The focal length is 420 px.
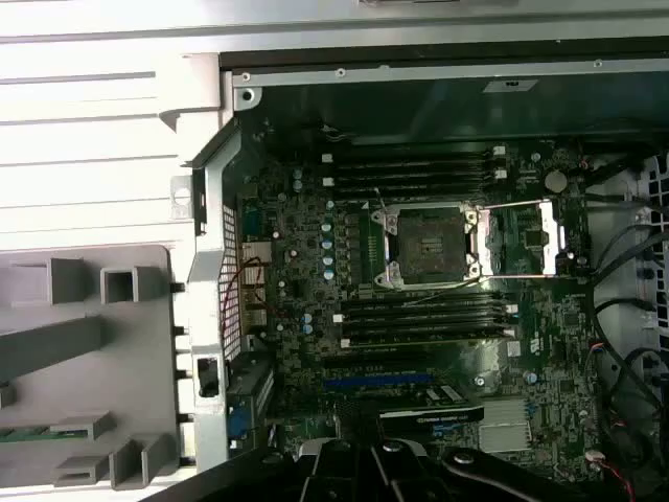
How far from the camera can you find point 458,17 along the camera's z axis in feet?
1.292

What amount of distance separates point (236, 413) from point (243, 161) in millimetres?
155

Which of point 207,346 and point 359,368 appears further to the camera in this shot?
point 359,368

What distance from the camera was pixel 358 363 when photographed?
0.359 metres

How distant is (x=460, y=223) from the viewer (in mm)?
362

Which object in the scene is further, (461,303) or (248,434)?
(461,303)

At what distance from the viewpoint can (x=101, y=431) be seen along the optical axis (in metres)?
0.357

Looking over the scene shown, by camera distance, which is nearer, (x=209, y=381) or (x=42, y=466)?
(x=209, y=381)

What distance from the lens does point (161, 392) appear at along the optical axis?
37.2 cm

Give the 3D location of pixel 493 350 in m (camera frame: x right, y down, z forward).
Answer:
(0.142, 0.084, 0.363)

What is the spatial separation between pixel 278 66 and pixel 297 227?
0.165 metres

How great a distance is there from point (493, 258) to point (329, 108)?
0.656 ft

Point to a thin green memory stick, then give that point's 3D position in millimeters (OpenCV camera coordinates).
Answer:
(47, 431), at (-246, 152, 354)

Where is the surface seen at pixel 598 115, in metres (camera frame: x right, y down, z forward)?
(0.203, -0.107, 0.313)

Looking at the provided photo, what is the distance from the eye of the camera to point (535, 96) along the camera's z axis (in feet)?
0.868

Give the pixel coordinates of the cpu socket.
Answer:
(429,244)

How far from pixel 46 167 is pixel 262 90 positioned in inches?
11.00

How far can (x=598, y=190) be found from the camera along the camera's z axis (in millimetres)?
386

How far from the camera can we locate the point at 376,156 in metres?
0.364
